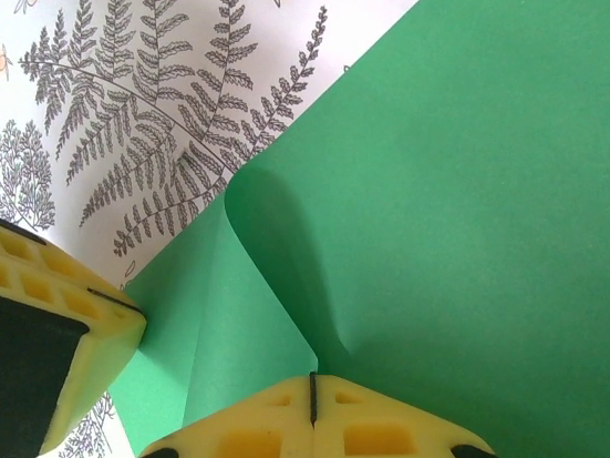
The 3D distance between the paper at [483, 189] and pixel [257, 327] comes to 6.1cm.
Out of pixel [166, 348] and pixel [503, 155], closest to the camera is pixel [503, 155].
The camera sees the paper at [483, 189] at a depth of 8.7cm.
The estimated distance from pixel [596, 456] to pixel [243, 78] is 11.6cm.
